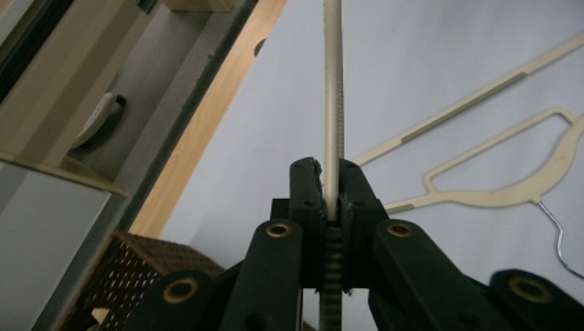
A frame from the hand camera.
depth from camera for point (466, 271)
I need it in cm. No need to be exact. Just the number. 29
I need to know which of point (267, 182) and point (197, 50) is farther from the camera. point (197, 50)
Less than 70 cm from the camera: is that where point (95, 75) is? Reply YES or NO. NO
